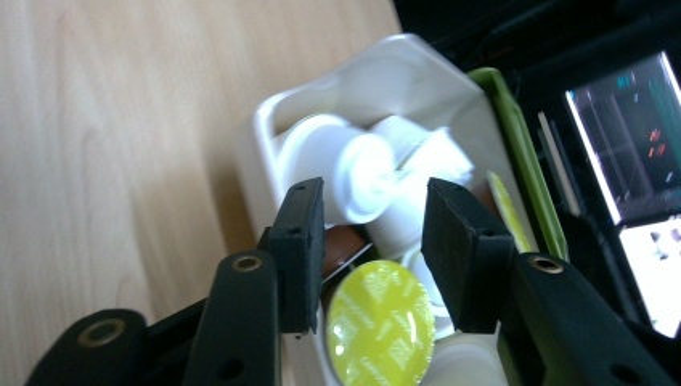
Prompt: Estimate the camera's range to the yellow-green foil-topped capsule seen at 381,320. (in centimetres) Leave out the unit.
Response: 13.7

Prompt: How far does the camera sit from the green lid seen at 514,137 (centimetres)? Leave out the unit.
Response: 20.8

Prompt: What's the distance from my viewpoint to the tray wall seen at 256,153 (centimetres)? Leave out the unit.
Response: 13.7

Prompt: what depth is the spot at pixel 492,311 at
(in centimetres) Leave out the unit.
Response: 7.7

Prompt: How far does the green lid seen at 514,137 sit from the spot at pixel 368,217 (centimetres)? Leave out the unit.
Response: 12.0

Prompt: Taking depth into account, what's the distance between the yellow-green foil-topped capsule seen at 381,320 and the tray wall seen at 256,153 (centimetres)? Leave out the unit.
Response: 8.2

